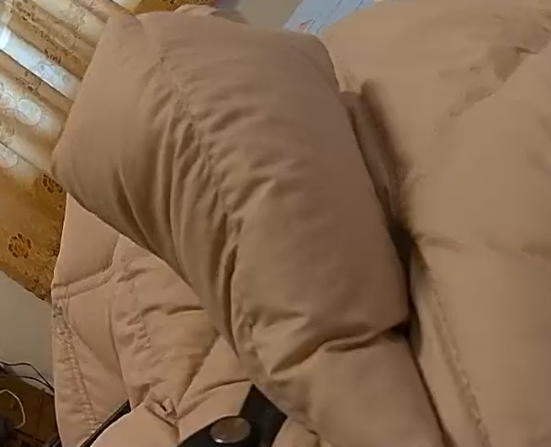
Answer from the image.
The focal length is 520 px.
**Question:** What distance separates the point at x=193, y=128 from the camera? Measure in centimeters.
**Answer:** 8.3 centimeters or so.

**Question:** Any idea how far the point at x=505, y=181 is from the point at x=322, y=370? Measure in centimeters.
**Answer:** Best guess: 4.1 centimeters.

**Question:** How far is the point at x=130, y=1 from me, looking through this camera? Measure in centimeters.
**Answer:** Roughly 147.3 centimeters.

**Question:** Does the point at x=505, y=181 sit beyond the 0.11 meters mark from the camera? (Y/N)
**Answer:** N

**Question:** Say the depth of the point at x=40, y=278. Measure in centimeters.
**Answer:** I'd say 164.0 centimeters.

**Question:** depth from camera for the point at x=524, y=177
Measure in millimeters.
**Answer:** It's about 75 millimeters away.

